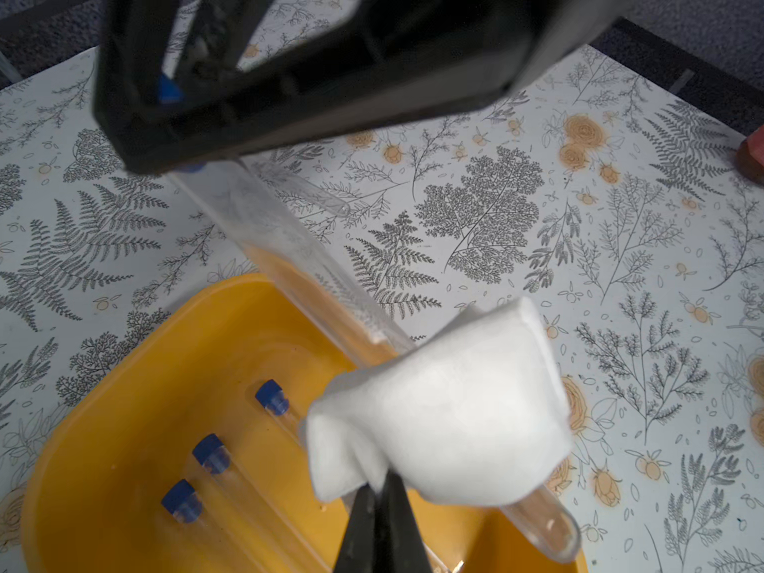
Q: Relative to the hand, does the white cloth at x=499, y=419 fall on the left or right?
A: right
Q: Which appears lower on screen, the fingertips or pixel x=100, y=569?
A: pixel x=100, y=569
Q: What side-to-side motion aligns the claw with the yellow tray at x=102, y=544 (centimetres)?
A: 13.4 cm to the left
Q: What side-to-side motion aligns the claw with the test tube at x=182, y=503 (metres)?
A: 0.110 m to the left
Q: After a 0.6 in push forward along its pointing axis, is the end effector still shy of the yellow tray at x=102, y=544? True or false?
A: true
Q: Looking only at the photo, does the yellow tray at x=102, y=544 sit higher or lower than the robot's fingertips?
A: lower
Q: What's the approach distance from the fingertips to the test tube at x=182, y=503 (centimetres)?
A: 6.0 cm
